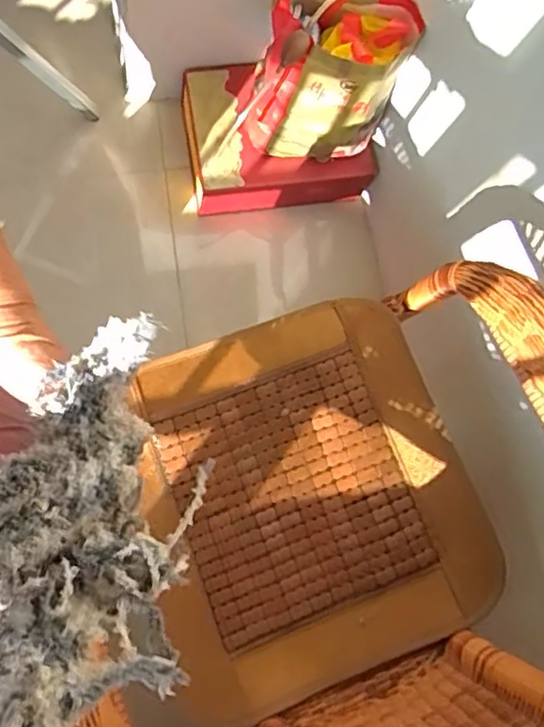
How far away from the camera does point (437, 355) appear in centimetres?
109.1

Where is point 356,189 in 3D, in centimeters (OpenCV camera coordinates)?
(17.8, -37.1, 132.4)

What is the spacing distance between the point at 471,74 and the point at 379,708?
83.2cm

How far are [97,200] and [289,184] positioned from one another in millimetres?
447

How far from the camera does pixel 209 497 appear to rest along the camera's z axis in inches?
33.13

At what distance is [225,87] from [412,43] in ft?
1.298

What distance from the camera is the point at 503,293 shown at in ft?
2.305

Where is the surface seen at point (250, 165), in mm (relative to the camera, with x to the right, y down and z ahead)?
(-42, -394, 1211)

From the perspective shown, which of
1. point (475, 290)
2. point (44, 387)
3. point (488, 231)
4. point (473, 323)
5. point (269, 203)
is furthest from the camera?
point (269, 203)

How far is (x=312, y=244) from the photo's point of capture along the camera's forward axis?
1.580 m

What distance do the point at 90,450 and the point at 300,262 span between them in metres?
1.354

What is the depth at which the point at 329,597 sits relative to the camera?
0.856 m

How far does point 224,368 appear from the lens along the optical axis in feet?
2.743

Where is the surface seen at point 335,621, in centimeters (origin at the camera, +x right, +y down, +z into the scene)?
(7.1, 30.6, 85.0)

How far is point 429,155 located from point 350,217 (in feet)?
1.183

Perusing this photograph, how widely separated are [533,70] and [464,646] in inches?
27.79

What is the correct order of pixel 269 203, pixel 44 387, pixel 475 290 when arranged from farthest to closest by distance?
pixel 269 203, pixel 475 290, pixel 44 387

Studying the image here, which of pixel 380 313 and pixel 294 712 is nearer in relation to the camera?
pixel 294 712

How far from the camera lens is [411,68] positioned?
3.539 ft

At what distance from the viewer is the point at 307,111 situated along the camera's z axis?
1.067 m

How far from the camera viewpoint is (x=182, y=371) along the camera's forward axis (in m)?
0.826

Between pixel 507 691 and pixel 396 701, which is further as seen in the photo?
pixel 396 701

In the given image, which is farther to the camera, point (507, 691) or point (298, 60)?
point (298, 60)
